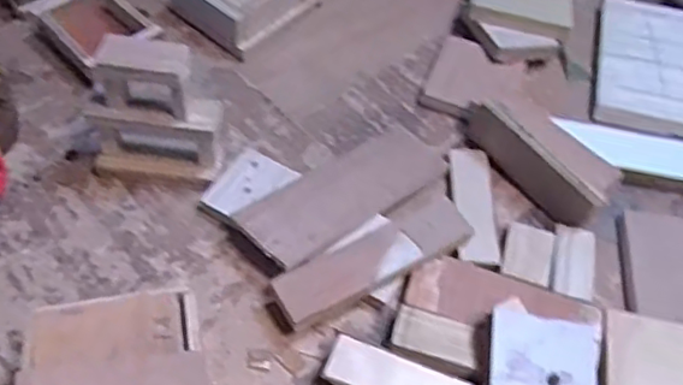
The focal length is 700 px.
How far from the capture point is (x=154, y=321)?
48.3 centimetres

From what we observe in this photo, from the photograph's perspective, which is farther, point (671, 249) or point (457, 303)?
point (671, 249)

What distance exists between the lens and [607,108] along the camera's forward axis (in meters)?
0.743

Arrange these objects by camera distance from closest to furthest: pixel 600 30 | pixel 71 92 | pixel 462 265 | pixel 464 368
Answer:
1. pixel 464 368
2. pixel 462 265
3. pixel 71 92
4. pixel 600 30

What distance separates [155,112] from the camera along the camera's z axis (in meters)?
0.605

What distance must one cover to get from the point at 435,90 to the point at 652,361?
1.070 feet

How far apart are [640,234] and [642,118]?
148mm

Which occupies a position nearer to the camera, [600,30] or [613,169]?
[613,169]

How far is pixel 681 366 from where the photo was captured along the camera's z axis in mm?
569

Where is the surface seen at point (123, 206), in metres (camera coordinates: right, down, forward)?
(-0.197, 0.012, 0.635)

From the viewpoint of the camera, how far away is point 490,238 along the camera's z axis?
62.7 cm

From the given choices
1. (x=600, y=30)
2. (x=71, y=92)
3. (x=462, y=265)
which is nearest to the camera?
(x=462, y=265)

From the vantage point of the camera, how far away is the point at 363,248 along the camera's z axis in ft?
1.937

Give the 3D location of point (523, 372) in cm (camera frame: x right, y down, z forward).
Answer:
(13.4, 13.2, 51.8)

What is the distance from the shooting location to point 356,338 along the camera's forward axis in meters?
0.564

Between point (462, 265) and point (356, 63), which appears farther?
point (356, 63)

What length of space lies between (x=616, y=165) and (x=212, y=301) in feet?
1.286

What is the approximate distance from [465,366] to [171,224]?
0.283 m

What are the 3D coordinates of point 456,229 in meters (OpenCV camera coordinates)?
(0.101, 0.032, 0.618)

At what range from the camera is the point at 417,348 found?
1.803 feet

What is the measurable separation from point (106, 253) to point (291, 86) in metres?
0.260

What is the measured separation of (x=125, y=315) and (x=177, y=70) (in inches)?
7.74

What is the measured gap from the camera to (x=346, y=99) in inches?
28.95
